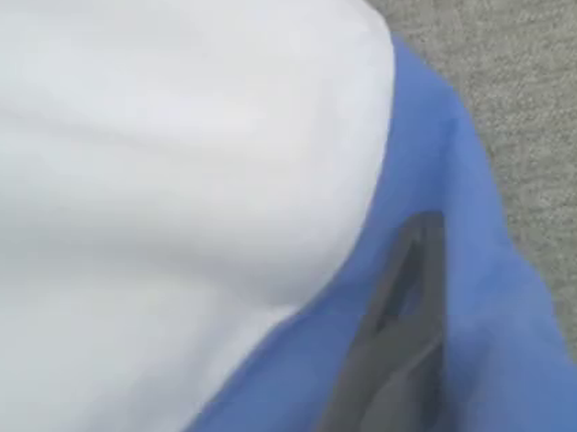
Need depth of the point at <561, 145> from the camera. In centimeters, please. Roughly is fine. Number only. 10
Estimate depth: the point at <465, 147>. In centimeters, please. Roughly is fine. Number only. 10
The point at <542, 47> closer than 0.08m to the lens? no
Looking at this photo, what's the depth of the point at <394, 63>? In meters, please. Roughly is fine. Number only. 0.11
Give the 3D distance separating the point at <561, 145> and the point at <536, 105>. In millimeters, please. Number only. 7
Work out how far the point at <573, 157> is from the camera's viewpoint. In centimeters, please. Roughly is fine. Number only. 10
